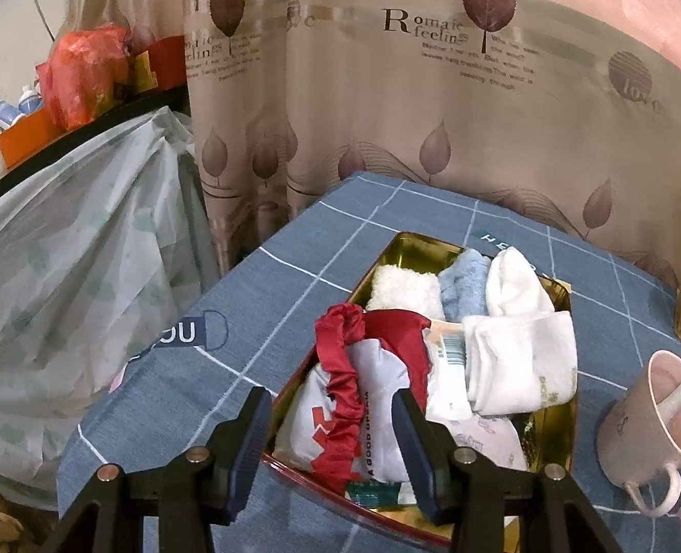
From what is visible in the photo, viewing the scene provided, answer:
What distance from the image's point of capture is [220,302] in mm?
271

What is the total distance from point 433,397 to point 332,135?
473 mm

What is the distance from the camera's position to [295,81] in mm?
418

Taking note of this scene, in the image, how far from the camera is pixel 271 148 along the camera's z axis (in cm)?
60.6

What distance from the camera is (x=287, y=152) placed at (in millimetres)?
515

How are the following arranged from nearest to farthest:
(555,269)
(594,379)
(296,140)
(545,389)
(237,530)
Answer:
(237,530)
(545,389)
(594,379)
(555,269)
(296,140)

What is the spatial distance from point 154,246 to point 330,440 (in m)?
0.555

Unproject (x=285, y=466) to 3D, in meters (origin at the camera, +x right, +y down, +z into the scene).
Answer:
(-0.027, 0.093, 0.132)

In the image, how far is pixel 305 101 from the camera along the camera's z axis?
44.5cm

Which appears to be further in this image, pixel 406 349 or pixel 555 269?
pixel 555 269

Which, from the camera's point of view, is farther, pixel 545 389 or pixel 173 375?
pixel 173 375

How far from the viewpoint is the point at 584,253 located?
0.368m

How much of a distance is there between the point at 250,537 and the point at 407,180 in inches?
20.57

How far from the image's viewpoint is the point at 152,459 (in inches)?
6.31

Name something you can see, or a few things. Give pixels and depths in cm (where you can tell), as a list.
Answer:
- light blue cloth [464,285]: 23.6 cm
- fluffy white cloth [405,290]: 23.5 cm
- red scrunchie [342,366]: 16.5 cm
- gold tin [418,251]: 29.4 cm
- pink mug [654,419]

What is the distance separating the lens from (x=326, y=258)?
1.087ft

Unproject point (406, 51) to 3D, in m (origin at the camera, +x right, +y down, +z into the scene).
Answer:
(0.101, -0.340, 0.374)

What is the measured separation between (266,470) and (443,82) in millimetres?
504
